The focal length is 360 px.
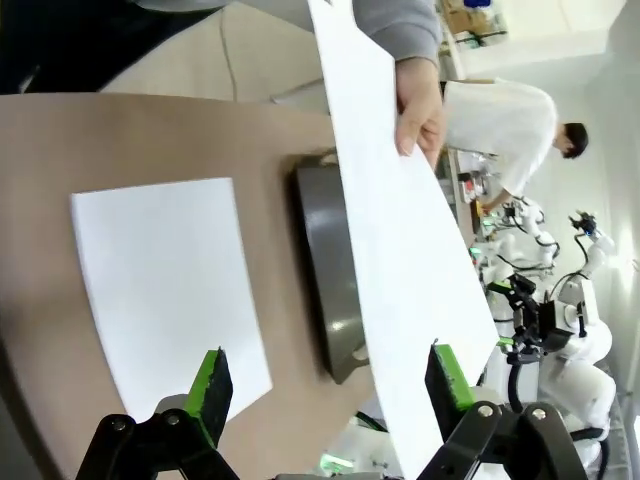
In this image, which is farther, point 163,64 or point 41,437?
point 163,64

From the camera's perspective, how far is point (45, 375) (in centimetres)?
23.1

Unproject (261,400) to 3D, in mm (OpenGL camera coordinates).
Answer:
(-89, -201, -469)

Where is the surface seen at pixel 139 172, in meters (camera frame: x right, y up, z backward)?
(-0.193, 0.086, -0.333)

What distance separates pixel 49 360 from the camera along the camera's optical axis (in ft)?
0.776

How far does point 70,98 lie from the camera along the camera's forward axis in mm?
260

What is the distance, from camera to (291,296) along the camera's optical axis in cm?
54.6

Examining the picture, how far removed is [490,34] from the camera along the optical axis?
353.9 cm

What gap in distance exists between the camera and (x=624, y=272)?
11.602 ft

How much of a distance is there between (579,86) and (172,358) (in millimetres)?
5532

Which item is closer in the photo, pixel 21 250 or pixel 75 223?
pixel 21 250

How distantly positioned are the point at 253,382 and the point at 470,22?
4.471m

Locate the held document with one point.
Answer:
(400, 241)

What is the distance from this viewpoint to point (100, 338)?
0.935 ft

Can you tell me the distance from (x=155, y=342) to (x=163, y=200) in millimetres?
151

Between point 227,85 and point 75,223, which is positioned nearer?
point 75,223

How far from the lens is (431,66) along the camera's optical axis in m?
0.298

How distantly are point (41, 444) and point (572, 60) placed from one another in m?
5.052
